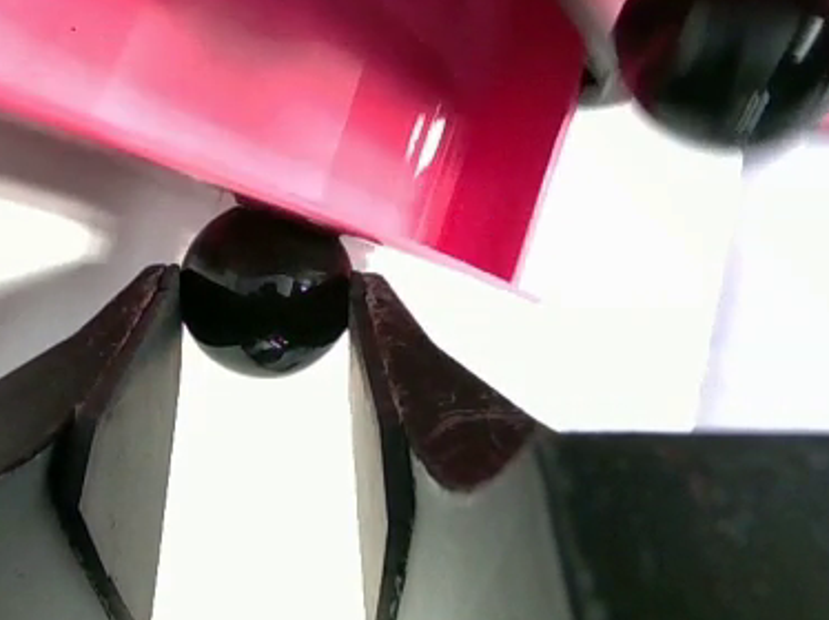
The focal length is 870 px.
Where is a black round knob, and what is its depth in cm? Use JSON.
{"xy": [264, 277], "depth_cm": 14.1}
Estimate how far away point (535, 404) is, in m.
0.373
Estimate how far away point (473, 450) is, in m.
0.074
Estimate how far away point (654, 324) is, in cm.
55.0
